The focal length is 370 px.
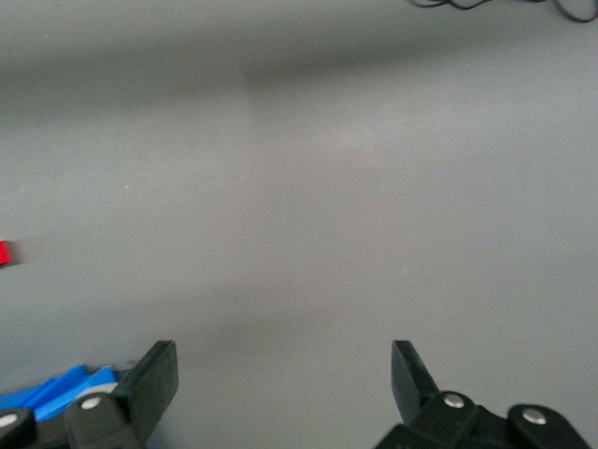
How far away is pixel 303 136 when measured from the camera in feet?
1.831

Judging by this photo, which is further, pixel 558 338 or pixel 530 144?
pixel 558 338

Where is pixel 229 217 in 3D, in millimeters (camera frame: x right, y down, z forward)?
(-108, -10, 576)

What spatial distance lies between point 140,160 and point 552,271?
0.669 metres

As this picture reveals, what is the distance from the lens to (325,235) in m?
0.577

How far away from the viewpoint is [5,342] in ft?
2.010

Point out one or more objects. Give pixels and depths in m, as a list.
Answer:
- red cube (0, 254): 0.588 m

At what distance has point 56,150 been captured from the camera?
57.0cm

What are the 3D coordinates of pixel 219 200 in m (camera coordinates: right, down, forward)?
(-0.124, -0.037, 0.573)

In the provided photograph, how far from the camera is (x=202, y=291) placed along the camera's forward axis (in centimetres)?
59.2

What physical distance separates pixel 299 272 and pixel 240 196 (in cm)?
15.2

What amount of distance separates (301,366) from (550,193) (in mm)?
478

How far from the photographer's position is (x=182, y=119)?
560 mm

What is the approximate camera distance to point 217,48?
546mm

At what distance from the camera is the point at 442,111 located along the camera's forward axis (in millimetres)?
548

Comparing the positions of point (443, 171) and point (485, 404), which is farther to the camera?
point (485, 404)

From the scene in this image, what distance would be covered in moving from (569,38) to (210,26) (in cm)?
52.6

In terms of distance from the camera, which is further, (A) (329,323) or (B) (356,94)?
(A) (329,323)
